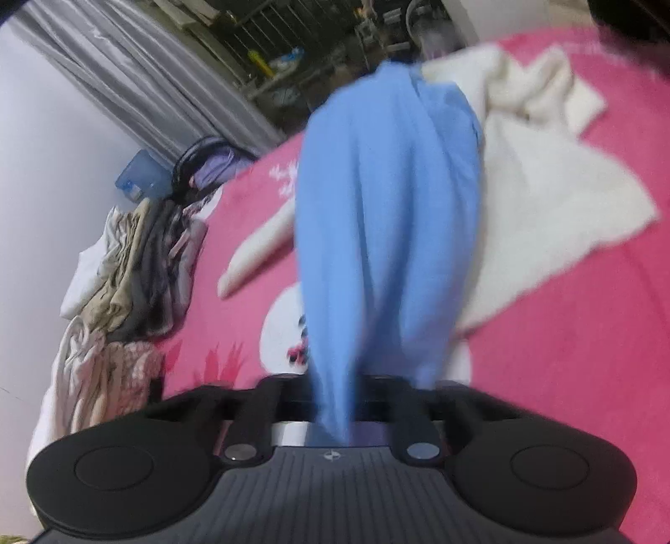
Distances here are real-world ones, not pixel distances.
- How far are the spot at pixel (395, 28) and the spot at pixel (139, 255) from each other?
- about 78.3 inches
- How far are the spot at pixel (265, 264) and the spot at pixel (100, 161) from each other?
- about 58.9 inches
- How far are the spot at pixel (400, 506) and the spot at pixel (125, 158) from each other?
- about 74.4 inches
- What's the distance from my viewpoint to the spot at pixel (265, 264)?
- about 16.6 inches
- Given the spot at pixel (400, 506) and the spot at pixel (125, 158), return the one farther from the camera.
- the spot at pixel (125, 158)
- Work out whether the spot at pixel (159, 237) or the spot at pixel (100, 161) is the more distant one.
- the spot at pixel (100, 161)
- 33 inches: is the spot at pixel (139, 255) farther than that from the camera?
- no
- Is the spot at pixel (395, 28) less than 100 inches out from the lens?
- yes
